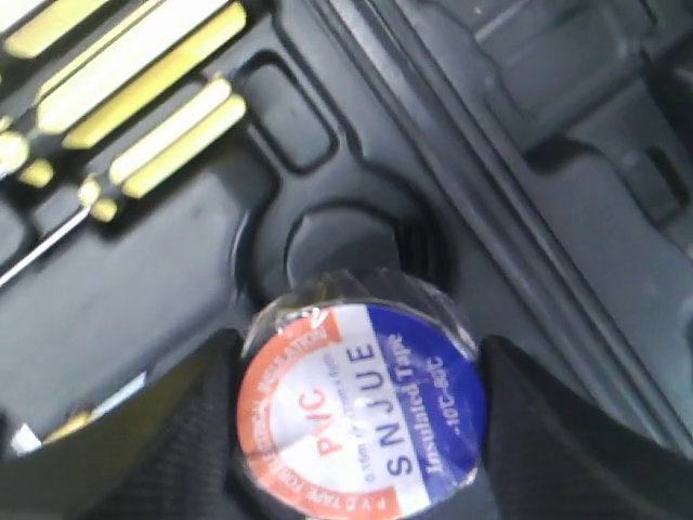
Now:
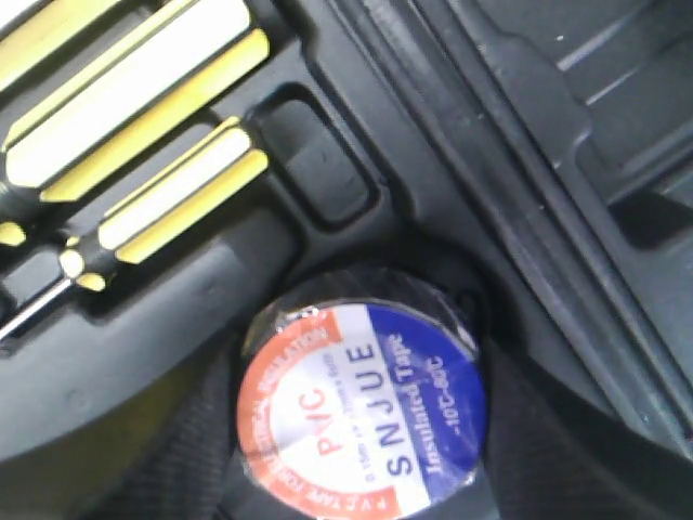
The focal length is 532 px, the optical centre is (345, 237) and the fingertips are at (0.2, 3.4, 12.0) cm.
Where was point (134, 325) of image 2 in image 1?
[139, 245]
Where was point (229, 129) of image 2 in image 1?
[214, 82]
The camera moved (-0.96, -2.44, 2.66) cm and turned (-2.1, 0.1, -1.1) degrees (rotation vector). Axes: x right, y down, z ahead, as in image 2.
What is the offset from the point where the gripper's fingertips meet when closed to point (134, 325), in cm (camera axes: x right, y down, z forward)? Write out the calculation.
Same point in image 1: (139, 245)
Lens distortion: small
Without the rotation = (139, 245) rotated by (2.1, -0.1, 1.1) degrees = (138, 222)
Shift in y = 222 - 325 = -103 px
Pixels from centre = 222 - 237 = -15 px
Depth = (focal length * move down - pixels from centre * move ahead) / shift = (532 * (-2.44) - (-15) * 2.66) / (-103) = (-1298.08 - (-39.9)) / (-103) = -1258.18 / (-103) = 12.2 cm
Right of the camera = (x - centre x) * depth / focal length = (134 - 345) * 12.2 / 532 = -4.8 cm
Down from the camera = (y - centre y) * depth / focal length = (325 - 237) * 12.2 / 532 = 2.0 cm
Offset = (right, down, depth) - fingertips = (-4.8, 2.0, 12.2) - (0.2, 3.4, 12.0) = (-5.0, -1.4, 0.2) cm
Between the fingers? maybe
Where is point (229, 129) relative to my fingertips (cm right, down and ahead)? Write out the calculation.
Same point in image 1: (214, 82)
Lens distortion: small
Without the rotation = (214, 82) rotated by (2.1, -0.1, 1.1) degrees = (215, 58)
Shift in y = 58 - 129 = -71 px
Pixels from centre = 58 - 237 = -179 px
Depth = (focal length * move down - pixels from centre * move ahead) / shift = (532 * (-2.44) - (-179) * 2.66) / (-71) = (-1298.08 - (-476.14)) / (-71) = -821.94 / (-71) = 11.6 cm
Right of the camera = (x - centre x) * depth / focal length = (229 - 345) * 11.6 / 532 = -2.5 cm
Down from the camera = (y - centre y) * depth / focal length = (129 - 237) * 11.6 / 532 = -2.4 cm
Offset = (right, down, depth) - fingertips = (-2.5, -2.4, 11.6) - (0.2, 3.4, 12.0) = (-2.7, -5.8, -0.4) cm
Between the fingers? no
